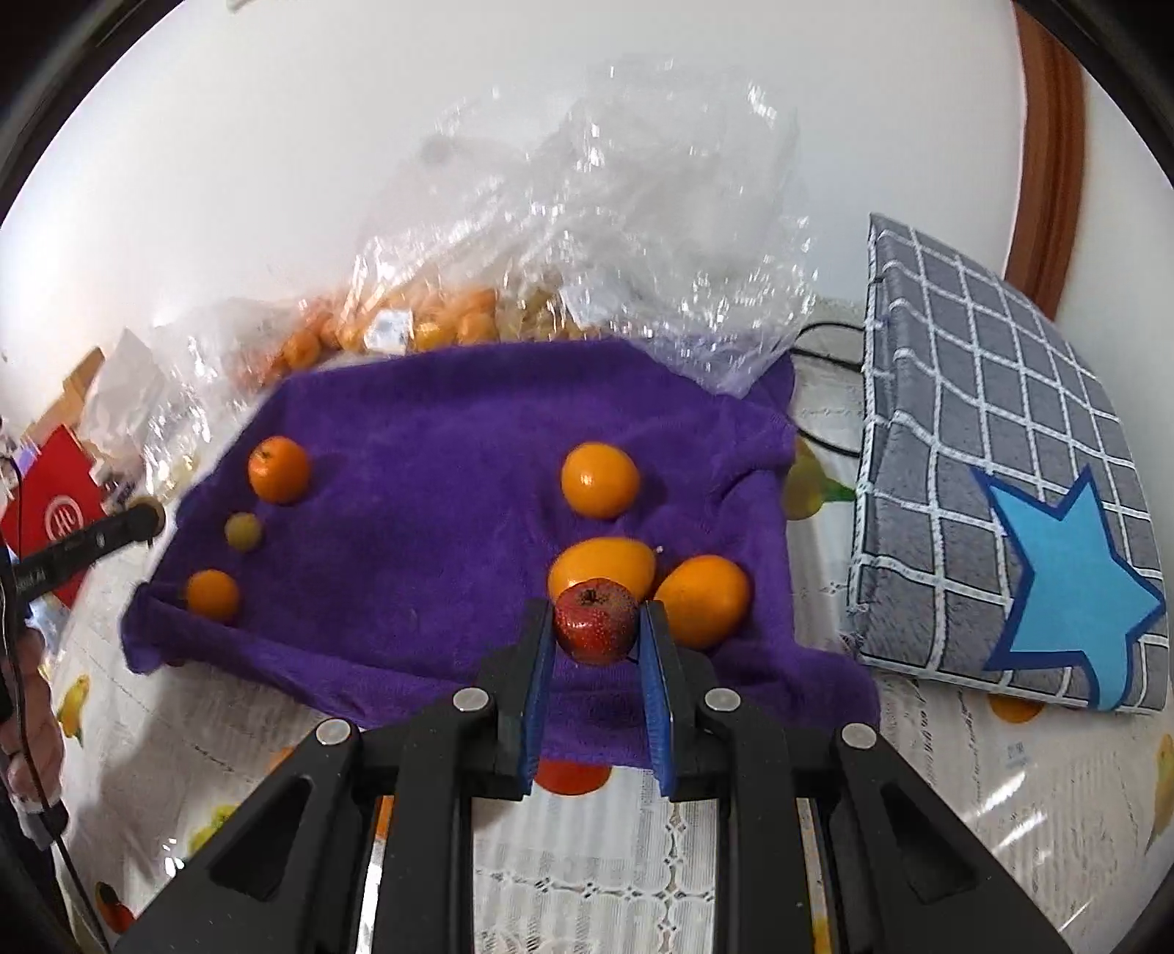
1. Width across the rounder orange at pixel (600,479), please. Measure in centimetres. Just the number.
4
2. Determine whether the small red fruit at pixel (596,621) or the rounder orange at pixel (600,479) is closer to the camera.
small red fruit
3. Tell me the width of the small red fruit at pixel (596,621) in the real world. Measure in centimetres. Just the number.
2
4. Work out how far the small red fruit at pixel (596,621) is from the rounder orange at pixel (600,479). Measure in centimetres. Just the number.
9
